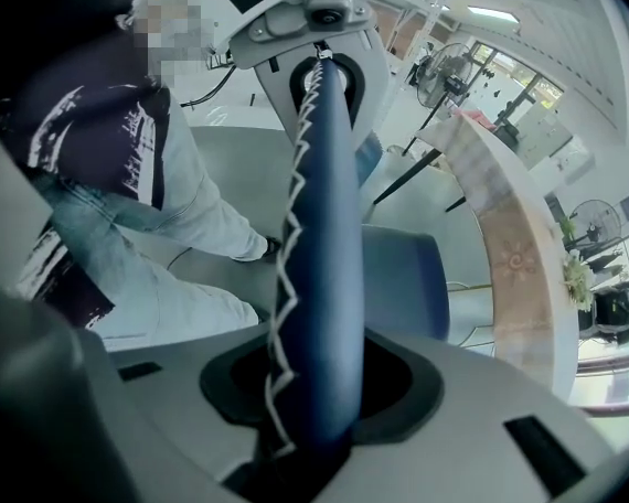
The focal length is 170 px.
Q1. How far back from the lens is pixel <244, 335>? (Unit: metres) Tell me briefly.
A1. The depth is 0.076m.

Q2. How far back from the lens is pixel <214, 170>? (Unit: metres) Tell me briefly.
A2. The depth is 0.985m.

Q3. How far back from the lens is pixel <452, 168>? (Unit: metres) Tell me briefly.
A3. The depth is 0.451m.

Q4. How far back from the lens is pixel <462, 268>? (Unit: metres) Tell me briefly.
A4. The depth is 1.108m.

